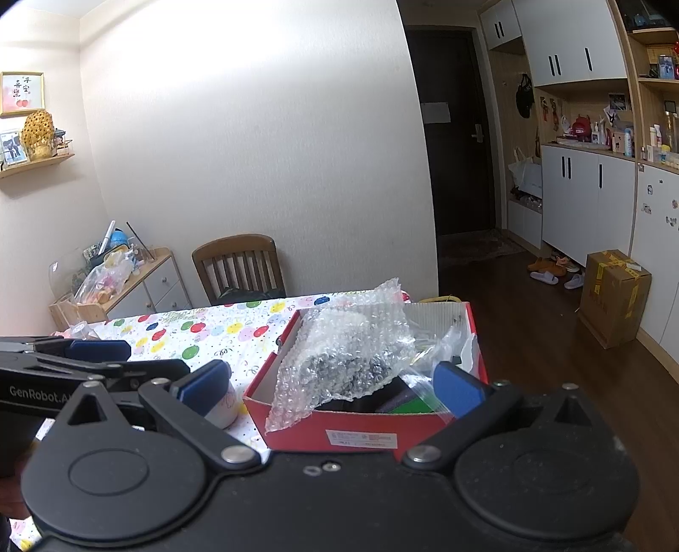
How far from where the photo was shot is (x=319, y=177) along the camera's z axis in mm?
1289

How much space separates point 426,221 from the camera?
4.499ft

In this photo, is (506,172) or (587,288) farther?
(506,172)

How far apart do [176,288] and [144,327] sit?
694mm

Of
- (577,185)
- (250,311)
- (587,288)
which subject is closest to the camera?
(250,311)

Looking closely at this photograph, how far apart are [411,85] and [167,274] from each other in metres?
1.388

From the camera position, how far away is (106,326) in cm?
84.3

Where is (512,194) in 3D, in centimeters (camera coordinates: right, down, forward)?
(168.4, -89.8, 253.4)

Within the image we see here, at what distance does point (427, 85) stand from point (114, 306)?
287.2cm

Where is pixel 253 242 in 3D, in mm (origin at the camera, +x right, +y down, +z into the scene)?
(-351, -206, 1334)

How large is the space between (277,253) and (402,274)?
23.39 inches

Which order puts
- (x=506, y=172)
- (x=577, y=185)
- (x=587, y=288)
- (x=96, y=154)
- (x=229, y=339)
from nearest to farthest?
(x=229, y=339), (x=96, y=154), (x=587, y=288), (x=577, y=185), (x=506, y=172)

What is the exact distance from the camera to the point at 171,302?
4.441 ft

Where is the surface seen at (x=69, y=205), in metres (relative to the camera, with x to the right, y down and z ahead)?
(-1.220, -0.392, 1.038)

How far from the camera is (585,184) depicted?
144.7 cm

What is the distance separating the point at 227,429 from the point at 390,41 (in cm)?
143.8

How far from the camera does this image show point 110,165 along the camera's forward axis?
120.7 cm

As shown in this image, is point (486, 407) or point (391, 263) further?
point (391, 263)

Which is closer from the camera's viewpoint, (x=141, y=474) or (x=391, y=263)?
(x=141, y=474)

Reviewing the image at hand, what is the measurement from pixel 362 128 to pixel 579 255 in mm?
1707

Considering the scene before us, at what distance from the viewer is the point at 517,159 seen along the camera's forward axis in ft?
7.859

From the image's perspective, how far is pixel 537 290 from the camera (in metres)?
1.863

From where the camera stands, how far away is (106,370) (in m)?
0.123
